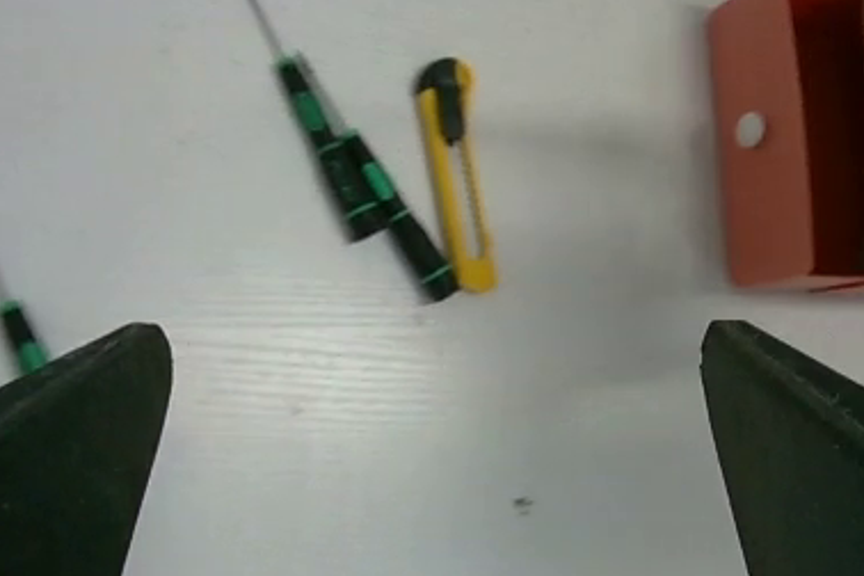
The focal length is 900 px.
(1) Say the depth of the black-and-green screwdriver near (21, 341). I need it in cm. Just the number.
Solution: 36.6
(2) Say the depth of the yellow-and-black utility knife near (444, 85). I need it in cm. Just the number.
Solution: 47.4
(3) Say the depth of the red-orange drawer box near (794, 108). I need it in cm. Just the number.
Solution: 51.0
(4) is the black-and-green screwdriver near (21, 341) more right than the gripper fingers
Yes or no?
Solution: No
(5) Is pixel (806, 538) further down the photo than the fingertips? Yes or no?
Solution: Yes
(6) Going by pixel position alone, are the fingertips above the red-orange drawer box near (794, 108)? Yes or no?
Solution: No
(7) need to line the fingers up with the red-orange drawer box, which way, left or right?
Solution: right
